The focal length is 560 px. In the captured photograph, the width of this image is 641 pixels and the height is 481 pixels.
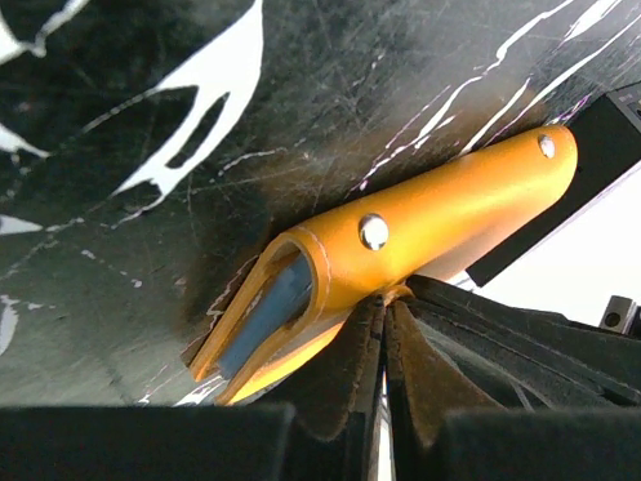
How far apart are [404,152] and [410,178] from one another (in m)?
0.018

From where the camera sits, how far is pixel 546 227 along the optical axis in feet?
0.691

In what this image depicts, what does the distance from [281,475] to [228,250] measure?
6.4 centimetres

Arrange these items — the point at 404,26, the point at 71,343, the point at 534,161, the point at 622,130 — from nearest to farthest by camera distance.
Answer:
the point at 404,26 < the point at 71,343 < the point at 534,161 < the point at 622,130

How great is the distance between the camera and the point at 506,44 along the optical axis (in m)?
0.090

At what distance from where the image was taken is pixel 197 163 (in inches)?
2.57

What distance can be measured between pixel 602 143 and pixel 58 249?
0.588 feet

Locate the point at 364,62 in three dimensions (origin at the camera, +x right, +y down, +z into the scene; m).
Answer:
(0.006, -0.022, 0.068)

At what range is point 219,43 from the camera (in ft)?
0.165

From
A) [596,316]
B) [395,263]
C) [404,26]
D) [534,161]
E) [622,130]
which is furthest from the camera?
[596,316]

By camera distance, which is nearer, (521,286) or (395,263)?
(395,263)

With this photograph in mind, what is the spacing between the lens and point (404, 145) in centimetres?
10.2

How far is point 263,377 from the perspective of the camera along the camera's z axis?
0.137 m

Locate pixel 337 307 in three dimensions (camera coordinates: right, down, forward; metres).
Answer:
(0.004, 0.013, 0.110)

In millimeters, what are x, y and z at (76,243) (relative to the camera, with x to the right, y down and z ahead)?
(-26, 0, 65)

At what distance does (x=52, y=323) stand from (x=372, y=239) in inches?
2.15

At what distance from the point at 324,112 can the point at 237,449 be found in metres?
0.049

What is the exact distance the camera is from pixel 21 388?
9.1 cm

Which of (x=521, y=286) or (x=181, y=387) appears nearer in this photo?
(x=181, y=387)

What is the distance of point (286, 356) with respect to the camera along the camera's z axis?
128 millimetres

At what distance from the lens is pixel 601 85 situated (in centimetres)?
16.6

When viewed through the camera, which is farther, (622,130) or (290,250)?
(622,130)

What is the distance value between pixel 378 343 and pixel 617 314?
0.130 meters
